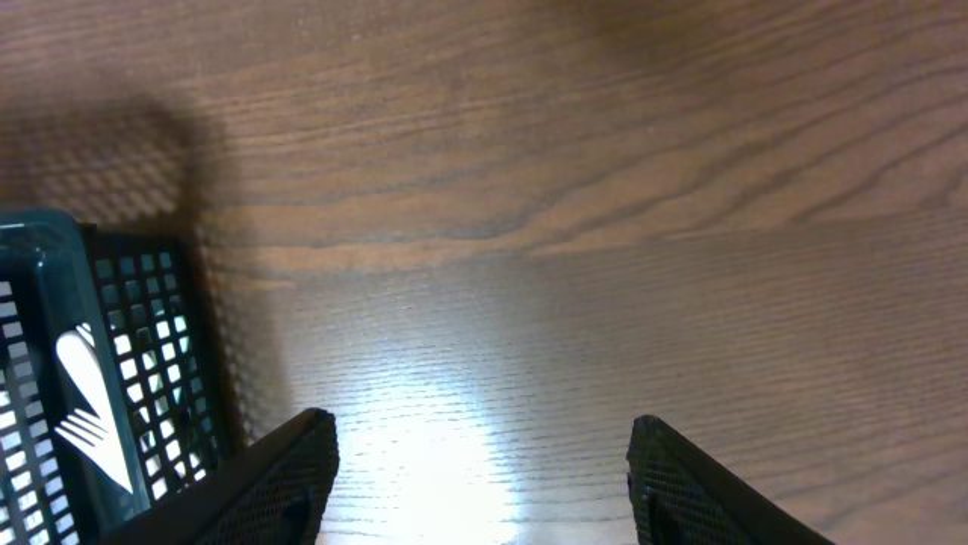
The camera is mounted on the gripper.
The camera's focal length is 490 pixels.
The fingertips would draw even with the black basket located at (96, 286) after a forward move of 12 cm.
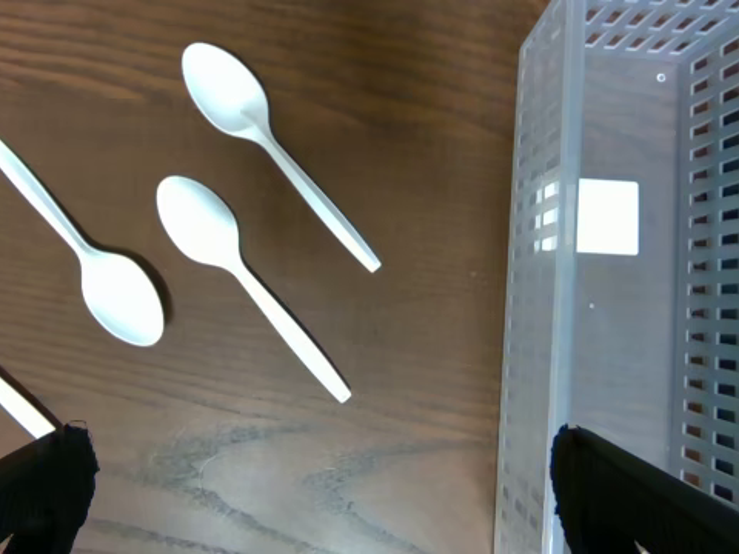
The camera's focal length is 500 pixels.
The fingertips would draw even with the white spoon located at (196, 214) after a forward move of 21 cm.
